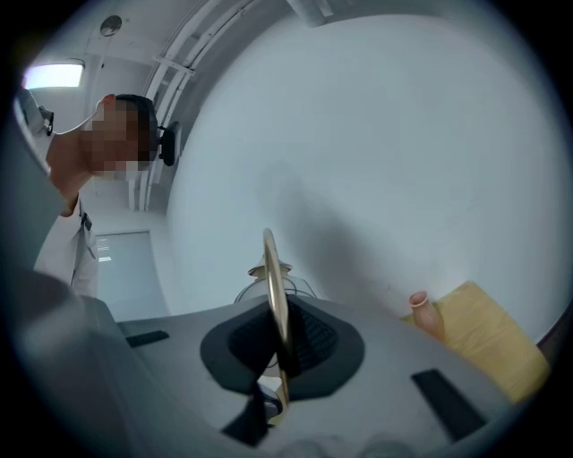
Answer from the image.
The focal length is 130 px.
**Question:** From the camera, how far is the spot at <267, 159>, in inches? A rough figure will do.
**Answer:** approximately 21in

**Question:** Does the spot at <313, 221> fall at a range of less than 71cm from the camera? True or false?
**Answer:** true

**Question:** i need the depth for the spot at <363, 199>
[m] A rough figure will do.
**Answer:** approximately 0.34m

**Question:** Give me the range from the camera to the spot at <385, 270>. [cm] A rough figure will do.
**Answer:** approximately 31cm

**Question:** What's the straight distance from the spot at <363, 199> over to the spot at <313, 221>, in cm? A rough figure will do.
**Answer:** approximately 17cm

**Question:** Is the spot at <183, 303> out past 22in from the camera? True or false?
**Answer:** true

